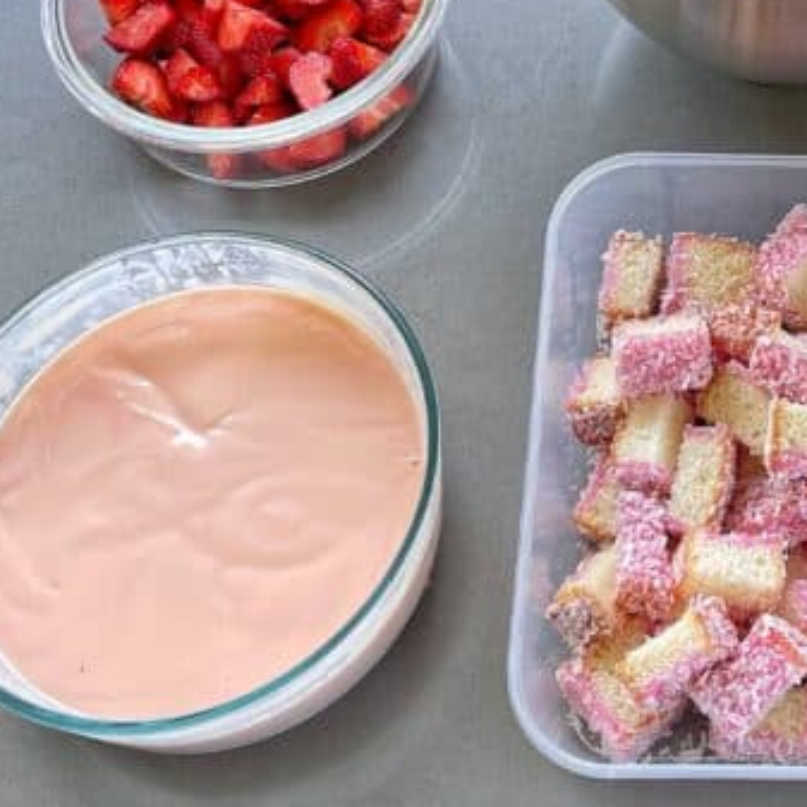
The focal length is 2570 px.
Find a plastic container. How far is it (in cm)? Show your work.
Position in the image: (753, 216)
Edges: (772, 159), (805, 777)
Size in pixels = √((805 − 772)² + (777 − 159)²) = 619 px
Actual size ≈ 23.4 cm
Depth = focal length × actual size ÷ size in pixels = 2570 × 23.4 ÷ 619 = 97.2 cm
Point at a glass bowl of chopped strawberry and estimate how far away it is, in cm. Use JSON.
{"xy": [252, 3], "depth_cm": 101.1}
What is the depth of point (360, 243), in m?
0.994
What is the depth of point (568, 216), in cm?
98.0
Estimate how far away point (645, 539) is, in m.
0.883
